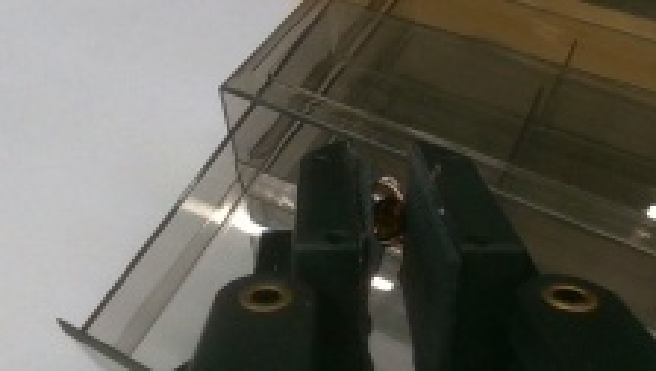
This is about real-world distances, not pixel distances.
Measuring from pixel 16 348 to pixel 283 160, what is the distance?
0.463 ft

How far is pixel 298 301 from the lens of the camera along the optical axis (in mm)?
70

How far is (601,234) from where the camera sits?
0.153m

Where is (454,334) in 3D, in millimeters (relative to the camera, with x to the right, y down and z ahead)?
(15, 18, 77)

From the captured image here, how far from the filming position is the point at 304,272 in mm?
76

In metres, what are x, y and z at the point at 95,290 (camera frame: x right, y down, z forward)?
(-0.096, 0.043, 0.265)

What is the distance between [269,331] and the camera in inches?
2.58

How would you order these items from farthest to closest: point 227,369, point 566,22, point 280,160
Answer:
point 566,22
point 280,160
point 227,369

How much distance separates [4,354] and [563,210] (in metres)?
0.214

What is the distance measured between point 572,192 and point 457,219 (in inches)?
3.56

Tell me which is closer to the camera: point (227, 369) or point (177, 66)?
point (227, 369)

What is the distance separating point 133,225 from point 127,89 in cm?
8.9

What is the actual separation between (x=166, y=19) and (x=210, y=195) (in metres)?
0.222

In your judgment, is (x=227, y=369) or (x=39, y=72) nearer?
(x=227, y=369)

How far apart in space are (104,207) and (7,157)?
0.208 ft

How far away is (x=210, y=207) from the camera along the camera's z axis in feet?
0.612

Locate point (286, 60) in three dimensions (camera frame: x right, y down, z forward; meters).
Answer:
(-0.013, -0.039, 0.199)

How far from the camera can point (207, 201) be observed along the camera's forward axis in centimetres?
18.4

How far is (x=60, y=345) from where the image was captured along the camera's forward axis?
250mm

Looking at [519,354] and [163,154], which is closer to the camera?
[519,354]

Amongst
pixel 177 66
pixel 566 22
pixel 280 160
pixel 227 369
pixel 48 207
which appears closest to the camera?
pixel 227 369

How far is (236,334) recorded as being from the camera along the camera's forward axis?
0.066 meters

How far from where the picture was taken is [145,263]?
161 mm
